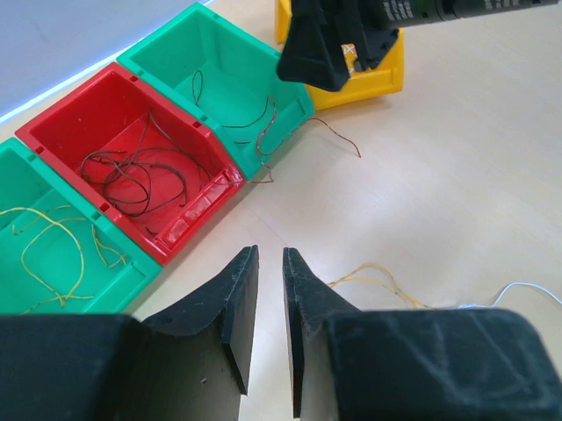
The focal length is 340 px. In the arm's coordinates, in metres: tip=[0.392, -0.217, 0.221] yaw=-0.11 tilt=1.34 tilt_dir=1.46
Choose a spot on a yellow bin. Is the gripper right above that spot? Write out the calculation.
Yellow bin: pixel (383, 81)
Spot straight below the gripper: (274, 323)
Offset right in the image ~ 0.123 m
Offset up in the image ~ 0.262 m
Image right, in the arm's axes = (cos(yaw), sin(yaw)) = (cos(-0.11), sin(-0.11)) = (0.994, -0.110)
Image up, in the arm's axes = (-sin(yaw), cos(yaw)) = (0.110, 0.994)
Move = offset right * image right + offset up * image up = 0.123 * (0.994, -0.110) + 0.262 * (0.110, 0.994) = (0.151, 0.247) m
Target = tip + move = (0.392, -0.217) + (0.151, 0.247) = (0.543, 0.030) m
Length of the move = sqrt(0.151**2 + 0.247**2) = 0.289 m
Lined up (within 0.02 m)? 0.289 >= 0.02, so no
